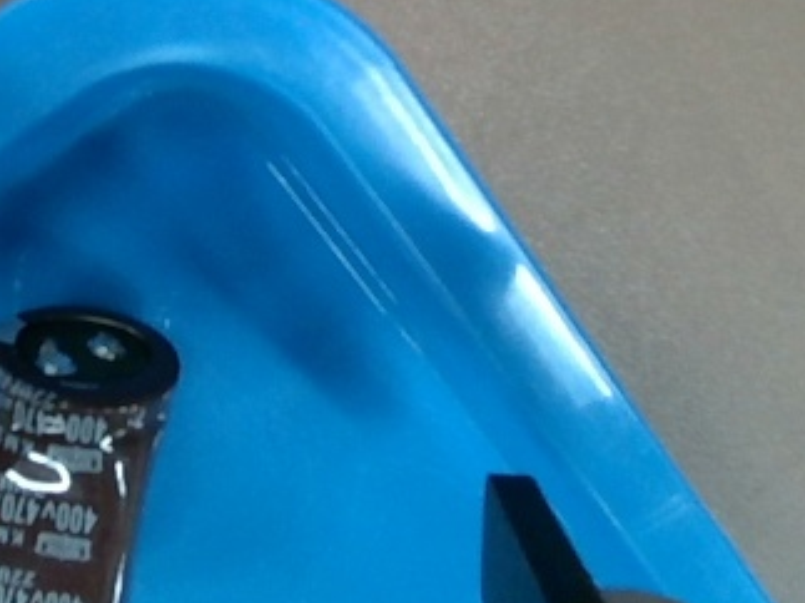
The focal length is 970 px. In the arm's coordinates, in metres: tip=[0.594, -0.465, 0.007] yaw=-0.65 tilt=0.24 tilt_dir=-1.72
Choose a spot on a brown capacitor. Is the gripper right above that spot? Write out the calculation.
Brown capacitor: at (63, 512)
Spot straight below the gripper: (195, 491)
Gap right in the image ≈ -0.021 m
Gap up in the image ≈ 0.018 m (measured parallel to the ground, though from here the point appears below the landing spot)
Image right, in the arm's axes = (cos(yaw), sin(yaw)) = (cos(-0.65), sin(-0.65)) = (0.796, -0.605)
Image up, in the arm's axes = (-sin(yaw), cos(yaw)) = (0.605, 0.796)
Move = gap right * image right + gap up * image up = -0.021 * (0.796, -0.605) + 0.018 * (0.605, 0.796) = (-0.006, 0.027) m
Goal = tip + move = (0.594, -0.465) + (-0.006, 0.027) = (0.588, -0.438) m
Distance to move = sqrt((-0.006)^2 + 0.027^2) = 0.028 m
Lined up (within 0.02 m)? 0.028 >= 0.02, so no
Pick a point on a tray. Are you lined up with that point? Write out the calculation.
Tray: at (277, 53)
Spot straight below the gripper: (195, 491)
Gap right in the image ≈ 0.011 m
Gap up in the image ≈ 0.085 m
Image right, in the arm's axes = (cos(yaw), sin(yaw)) = (cos(-0.65), sin(-0.65)) = (0.796, -0.605)
Image up, in the arm's axes = (-sin(yaw), cos(yaw)) = (0.605, 0.796)
Move = gap right * image right + gap up * image up = 0.011 * (0.796, -0.605) + 0.085 * (0.605, 0.796) = (0.060, 0.061) m
Goal = tip + move = (0.594, -0.465) + (0.060, 0.061) = (0.654, -0.404) m
Distance to move = sqrt(0.060^2 + 0.061^2) = 0.086 m
Lined up (within 0.02 m)? 0.086 >= 0.02, so no
